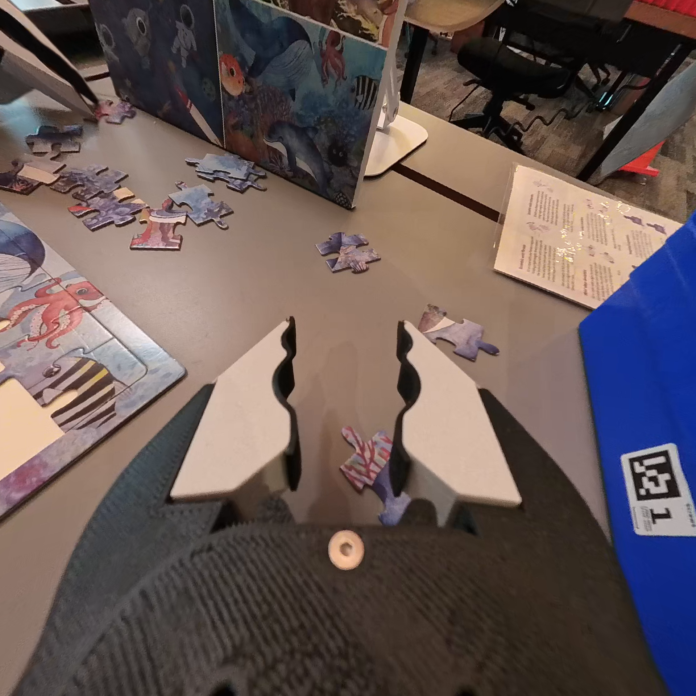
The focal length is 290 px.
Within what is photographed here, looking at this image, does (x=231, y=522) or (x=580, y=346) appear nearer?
(x=231, y=522)

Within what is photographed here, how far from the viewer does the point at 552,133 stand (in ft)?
7.444

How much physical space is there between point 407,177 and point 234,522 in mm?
359

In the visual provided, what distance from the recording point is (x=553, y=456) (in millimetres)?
180

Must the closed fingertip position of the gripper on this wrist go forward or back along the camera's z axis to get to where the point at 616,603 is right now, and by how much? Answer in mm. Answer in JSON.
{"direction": "back", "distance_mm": 106}

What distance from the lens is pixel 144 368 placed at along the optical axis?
17.3cm

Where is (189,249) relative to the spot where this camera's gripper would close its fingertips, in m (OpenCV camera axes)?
(-0.123, -0.062, 0.074)

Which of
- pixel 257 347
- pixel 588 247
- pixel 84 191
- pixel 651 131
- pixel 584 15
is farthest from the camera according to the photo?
pixel 651 131

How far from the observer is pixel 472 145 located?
15.35 inches

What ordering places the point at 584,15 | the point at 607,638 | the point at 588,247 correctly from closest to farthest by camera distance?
the point at 607,638
the point at 584,15
the point at 588,247

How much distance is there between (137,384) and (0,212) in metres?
0.193

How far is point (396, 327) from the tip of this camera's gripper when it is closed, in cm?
7.2

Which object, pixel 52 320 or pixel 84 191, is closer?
pixel 52 320

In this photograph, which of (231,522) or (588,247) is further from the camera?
(588,247)

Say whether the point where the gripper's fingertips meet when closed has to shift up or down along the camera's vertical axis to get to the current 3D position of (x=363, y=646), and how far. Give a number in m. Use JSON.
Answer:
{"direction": "down", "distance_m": 0.055}

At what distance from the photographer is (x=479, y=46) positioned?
58.50 inches

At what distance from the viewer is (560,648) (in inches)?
1.57

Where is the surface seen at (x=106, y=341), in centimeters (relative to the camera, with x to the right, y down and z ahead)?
(-14.8, -0.4, 17.8)

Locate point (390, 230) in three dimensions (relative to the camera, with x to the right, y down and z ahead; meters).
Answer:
(0.040, -0.111, 0.274)

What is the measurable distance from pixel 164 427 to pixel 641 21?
1.568 m

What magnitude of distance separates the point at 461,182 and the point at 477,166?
51 millimetres

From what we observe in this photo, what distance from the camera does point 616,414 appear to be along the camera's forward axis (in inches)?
7.03

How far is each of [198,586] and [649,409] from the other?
0.218m

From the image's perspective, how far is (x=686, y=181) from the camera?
212.1cm

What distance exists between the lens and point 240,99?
10.35 inches

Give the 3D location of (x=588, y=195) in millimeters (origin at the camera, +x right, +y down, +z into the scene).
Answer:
(294, -187, 357)

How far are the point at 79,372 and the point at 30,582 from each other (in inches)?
3.82
